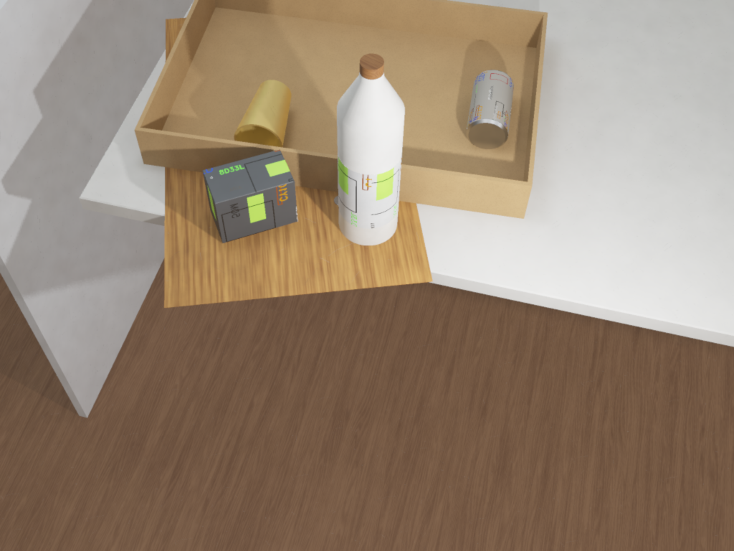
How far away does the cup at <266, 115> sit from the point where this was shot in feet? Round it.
~4 feet

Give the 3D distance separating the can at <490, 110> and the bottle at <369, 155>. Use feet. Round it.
~1 foot

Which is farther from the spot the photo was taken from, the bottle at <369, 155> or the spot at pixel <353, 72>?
The spot at pixel <353, 72>

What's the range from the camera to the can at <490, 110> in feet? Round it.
~5 feet

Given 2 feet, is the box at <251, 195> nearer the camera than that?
No

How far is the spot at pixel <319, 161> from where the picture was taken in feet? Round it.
~4 feet

